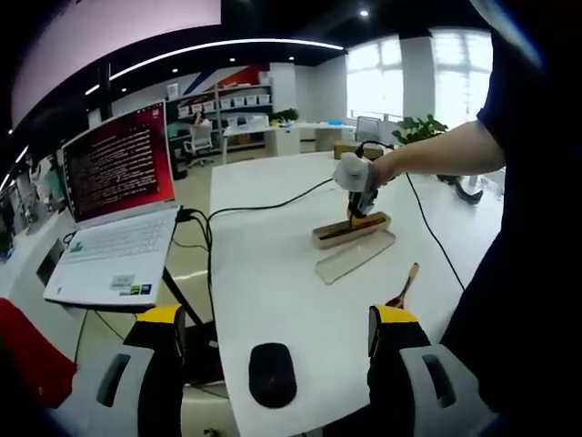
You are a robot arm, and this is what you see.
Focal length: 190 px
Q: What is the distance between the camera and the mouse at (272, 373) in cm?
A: 18.7
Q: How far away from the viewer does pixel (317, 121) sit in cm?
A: 513.7
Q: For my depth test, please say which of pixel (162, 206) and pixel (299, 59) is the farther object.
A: pixel (299, 59)
